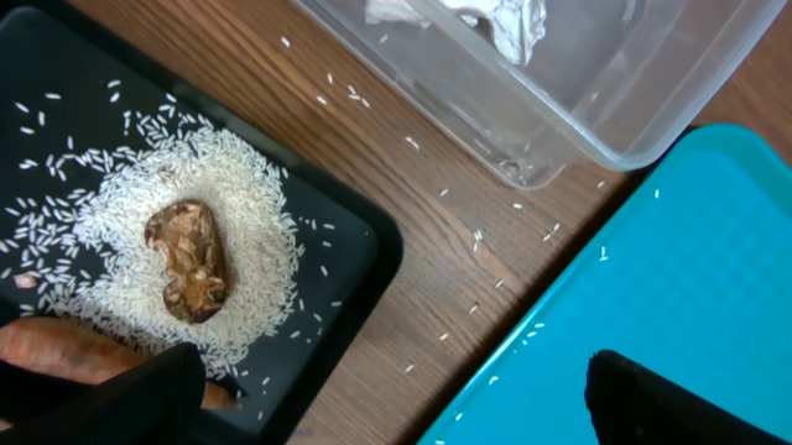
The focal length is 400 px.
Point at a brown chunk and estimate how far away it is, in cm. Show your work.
Position in the image: (182, 234)
Edges: (172, 204), (206, 318)
Apparent size = sqrt((206 - 172)**2 + (318 - 204)**2) = 119 px
Actual size ~ 6.7 cm
Depth = focal length * actual size / apparent size = 400 * 6.7 / 119 = 22.5 cm
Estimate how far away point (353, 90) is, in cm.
25.1
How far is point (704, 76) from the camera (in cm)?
17.0
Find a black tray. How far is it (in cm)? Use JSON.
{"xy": [64, 56], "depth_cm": 22.8}
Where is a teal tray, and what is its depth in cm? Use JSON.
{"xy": [681, 303], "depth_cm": 28.2}
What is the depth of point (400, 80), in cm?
25.1
